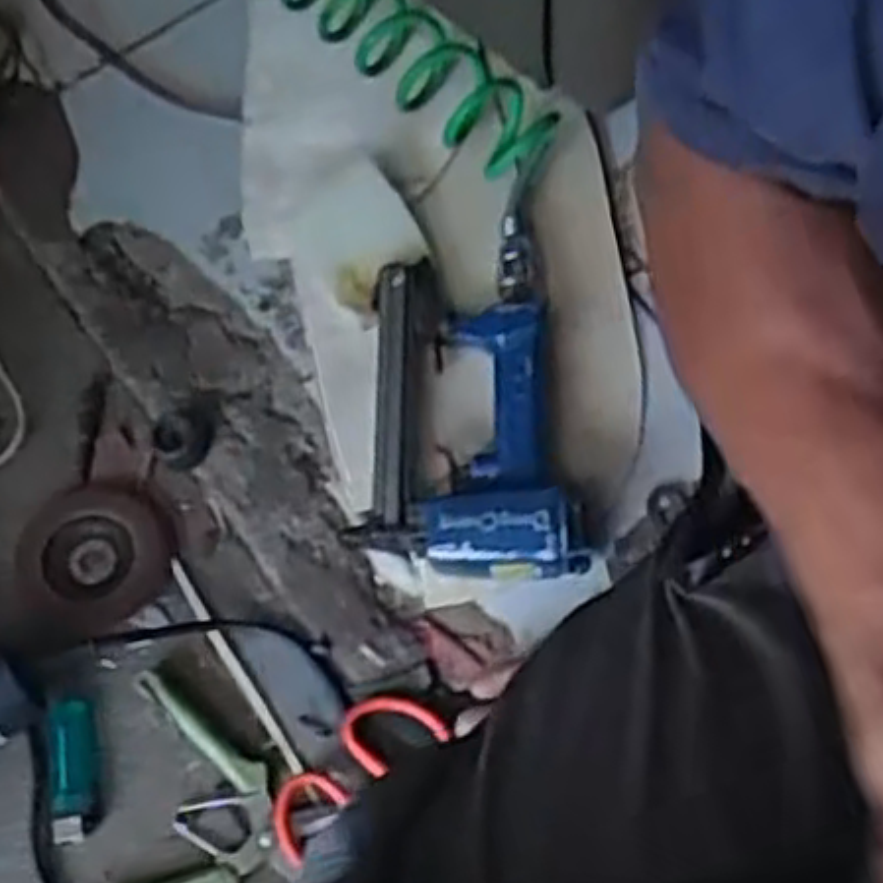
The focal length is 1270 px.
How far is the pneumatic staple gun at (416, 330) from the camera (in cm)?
78.3
